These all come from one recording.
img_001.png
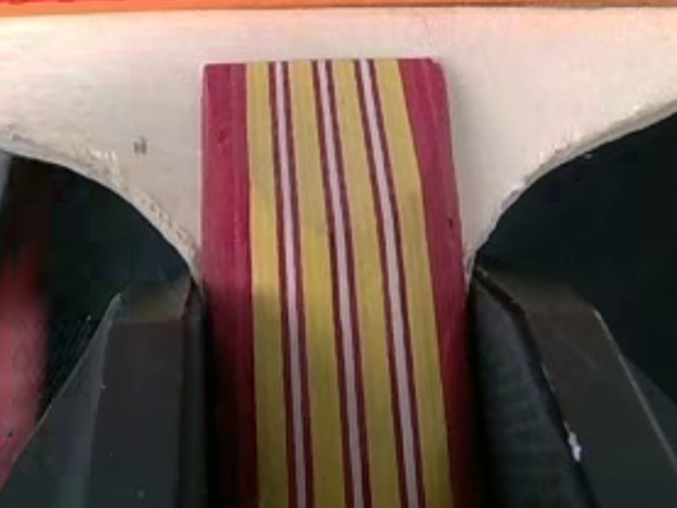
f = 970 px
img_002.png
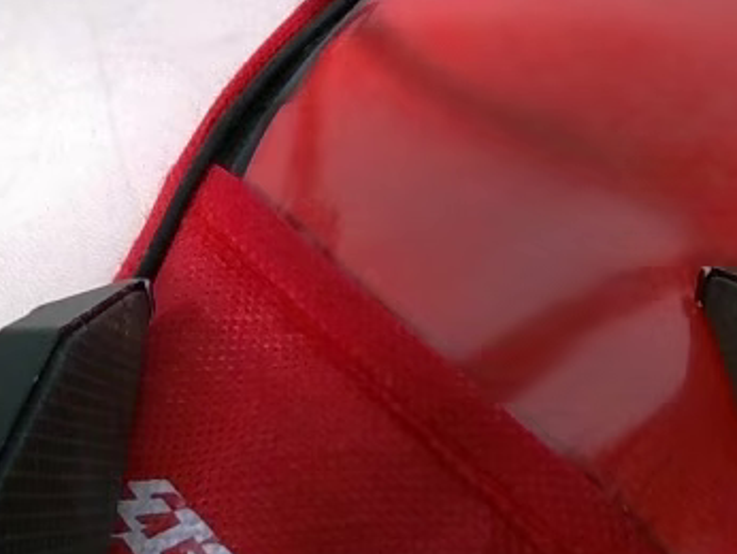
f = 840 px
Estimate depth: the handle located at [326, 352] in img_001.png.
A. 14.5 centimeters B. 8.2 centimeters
B
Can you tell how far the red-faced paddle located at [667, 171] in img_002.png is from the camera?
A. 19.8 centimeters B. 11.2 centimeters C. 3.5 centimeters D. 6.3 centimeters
B
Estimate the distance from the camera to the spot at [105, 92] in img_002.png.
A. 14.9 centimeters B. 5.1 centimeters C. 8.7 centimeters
A
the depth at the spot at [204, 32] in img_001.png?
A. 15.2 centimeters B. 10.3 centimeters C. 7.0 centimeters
B
